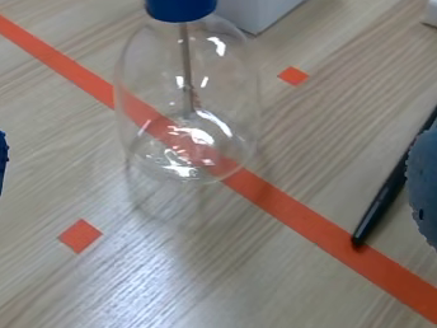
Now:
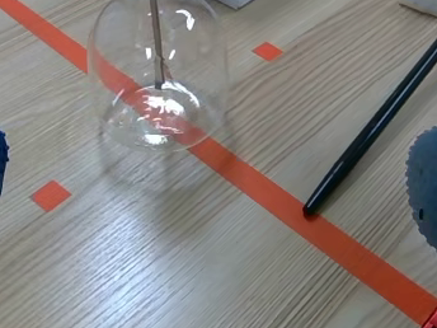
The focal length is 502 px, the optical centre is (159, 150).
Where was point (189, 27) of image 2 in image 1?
[221, 53]
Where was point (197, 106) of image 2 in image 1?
[228, 135]
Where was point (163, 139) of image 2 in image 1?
[193, 171]
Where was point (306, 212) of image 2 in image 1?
[355, 243]
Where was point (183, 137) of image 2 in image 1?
[215, 169]
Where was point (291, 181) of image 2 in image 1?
[335, 210]
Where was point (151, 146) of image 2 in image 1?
[182, 179]
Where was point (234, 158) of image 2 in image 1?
[271, 188]
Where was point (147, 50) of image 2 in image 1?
[178, 78]
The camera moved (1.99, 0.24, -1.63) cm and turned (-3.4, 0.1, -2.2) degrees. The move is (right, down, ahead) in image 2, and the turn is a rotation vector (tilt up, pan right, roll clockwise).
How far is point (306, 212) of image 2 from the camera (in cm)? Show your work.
In image 1: (355, 243)
Lens distortion: small
Without the rotation = (355, 243) rotated by (3.4, -0.1, 2.2) degrees = (349, 220)
Parallax in x = 349 - 306 = 43 px
Pixels from centre = 349 - 159 = 190 px
Depth = (focal length * move right - pixels from centre * move ahead) / parallax = (502 * 1.99 - 190 * (-1.63)) / 43 = (998.98 - (-309.7)) / 43 = 1308.68 / 43 = 30.4 cm
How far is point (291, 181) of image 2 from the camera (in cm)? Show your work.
In image 1: (335, 210)
Lens distortion: small
Without the rotation = (335, 210) rotated by (3.4, -0.1, 2.2) degrees = (331, 187)
Parallax in x = 331 - 291 = 40 px
Pixels from centre = 331 - 159 = 172 px
Depth = (focal length * move right - pixels from centre * move ahead) / parallax = (502 * 1.99 - 172 * (-1.63)) / 40 = (998.98 - (-280.36)) / 40 = 1279.34 / 40 = 32.0 cm
